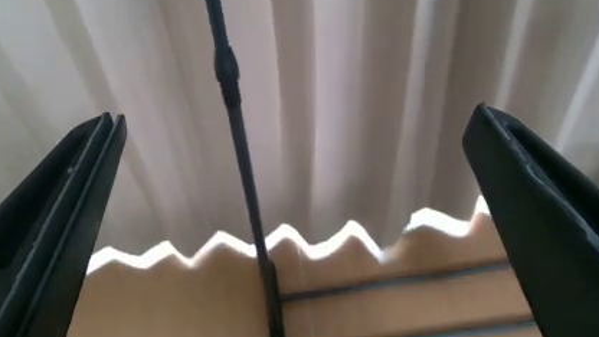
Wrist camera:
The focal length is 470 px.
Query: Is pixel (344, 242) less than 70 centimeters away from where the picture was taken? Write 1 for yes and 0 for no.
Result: 0
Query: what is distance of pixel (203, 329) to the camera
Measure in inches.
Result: about 50.5 inches
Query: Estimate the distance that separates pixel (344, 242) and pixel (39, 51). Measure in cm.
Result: about 96.4 centimeters
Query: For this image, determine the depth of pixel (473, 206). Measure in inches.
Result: about 54.4 inches
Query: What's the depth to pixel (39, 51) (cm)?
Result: about 88.7 centimeters
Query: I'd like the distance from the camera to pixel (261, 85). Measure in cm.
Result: about 102.5 centimeters
